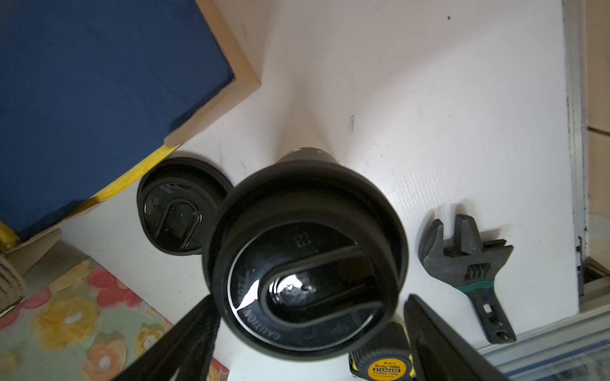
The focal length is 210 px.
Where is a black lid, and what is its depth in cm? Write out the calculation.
Pixel: (183, 189)
Opposite edges: (156, 246), (198, 160)
Size in pixels = sqrt((198 - 156)**2 + (246 - 160)**2) = 96 px
True size ~ 8.1 cm
Depth = focal length * true size / size in pixels = 210 * 8.1 / 96 = 17.7 cm
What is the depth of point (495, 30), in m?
0.160
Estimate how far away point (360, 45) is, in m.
0.161
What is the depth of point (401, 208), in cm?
20.6
